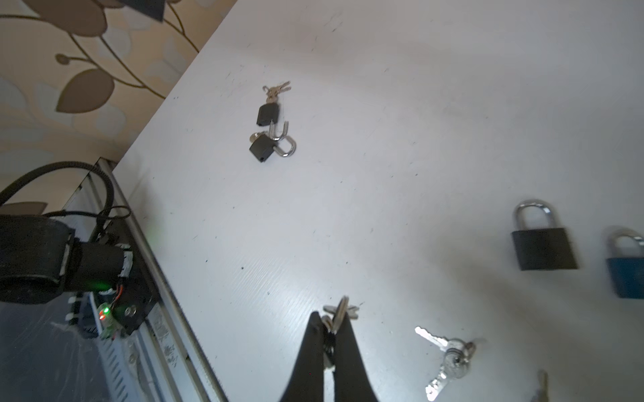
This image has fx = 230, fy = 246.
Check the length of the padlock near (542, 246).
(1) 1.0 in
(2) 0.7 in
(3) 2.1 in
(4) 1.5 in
(3) 2.1 in
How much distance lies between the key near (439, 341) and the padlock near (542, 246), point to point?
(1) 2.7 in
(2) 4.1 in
(2) 4.1 in
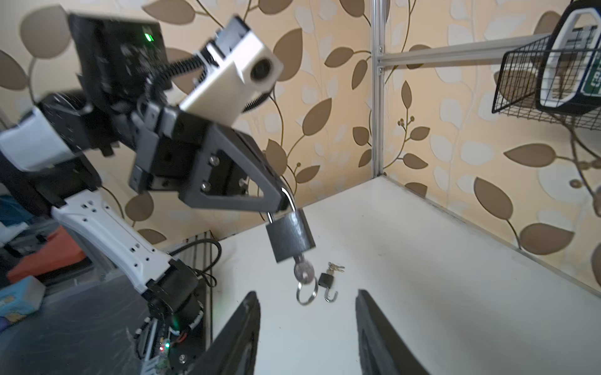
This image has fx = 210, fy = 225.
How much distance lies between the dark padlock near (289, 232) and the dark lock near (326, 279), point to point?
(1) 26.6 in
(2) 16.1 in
(2) 16.1 in
